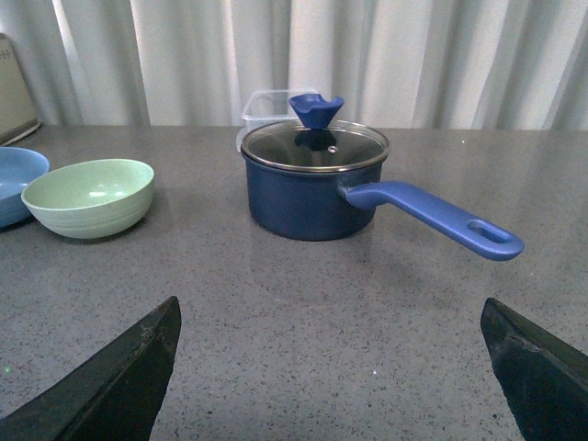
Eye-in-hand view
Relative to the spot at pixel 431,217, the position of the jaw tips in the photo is lower.
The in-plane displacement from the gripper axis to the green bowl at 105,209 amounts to 20.0 cm left and 10.1 cm down.
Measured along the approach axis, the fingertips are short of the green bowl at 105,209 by 25.0 cm.
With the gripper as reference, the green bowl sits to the left.
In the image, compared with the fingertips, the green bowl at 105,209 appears higher.
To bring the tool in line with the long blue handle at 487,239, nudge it right.
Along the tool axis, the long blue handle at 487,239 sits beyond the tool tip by 12.8 cm.
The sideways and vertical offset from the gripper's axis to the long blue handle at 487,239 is 11.9 cm right and 5.9 cm down.
